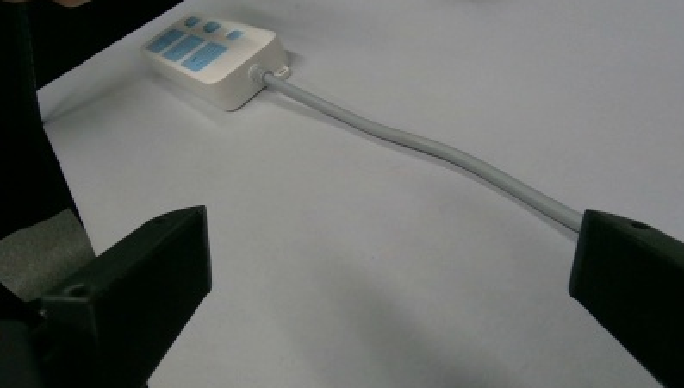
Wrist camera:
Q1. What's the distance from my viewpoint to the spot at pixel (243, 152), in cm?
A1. 26.1

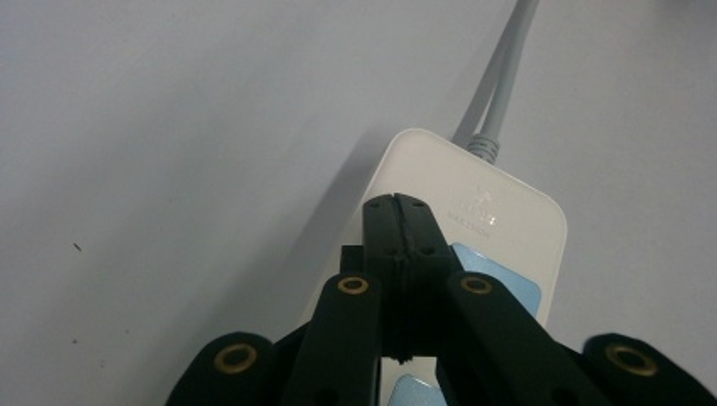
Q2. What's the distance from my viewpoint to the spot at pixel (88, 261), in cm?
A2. 12.3

